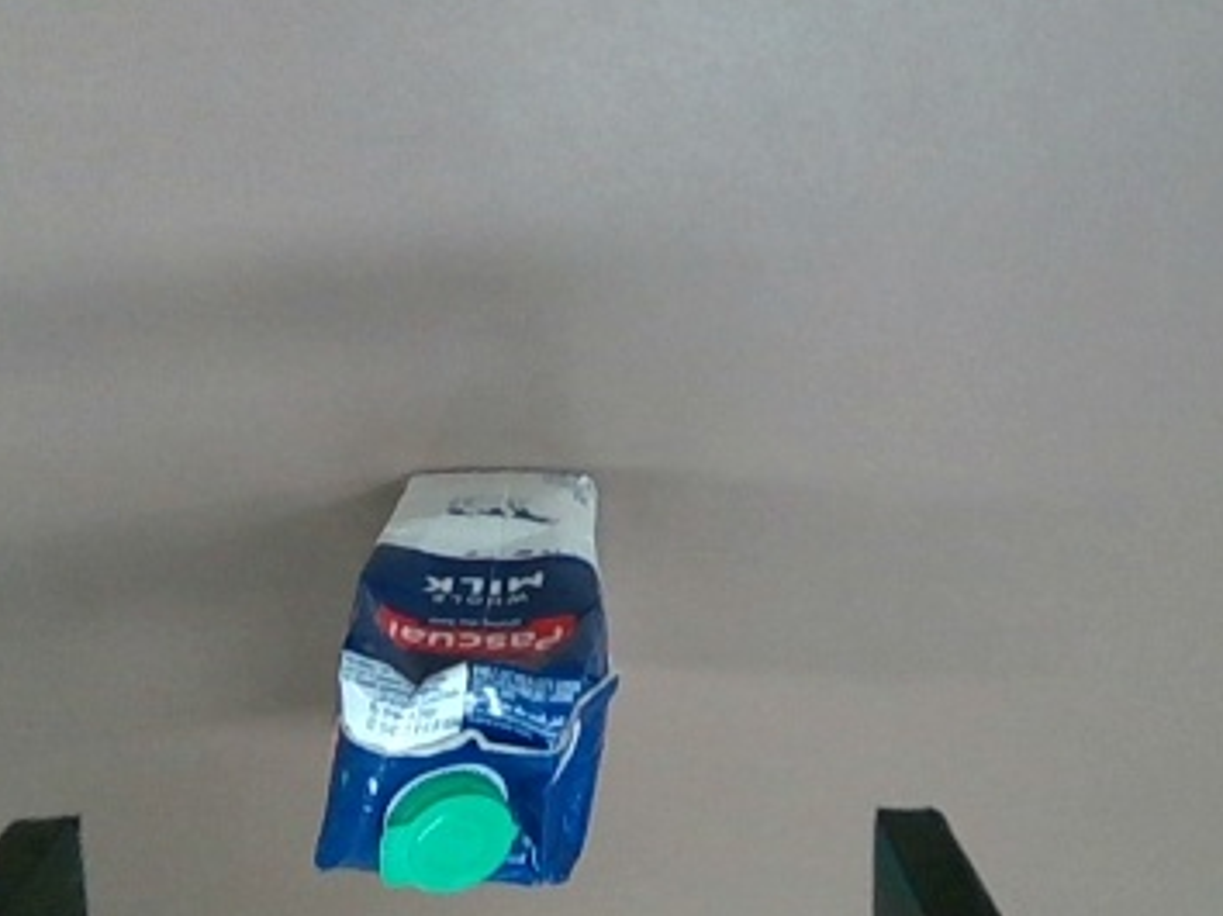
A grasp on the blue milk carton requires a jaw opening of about 8 centimeters.
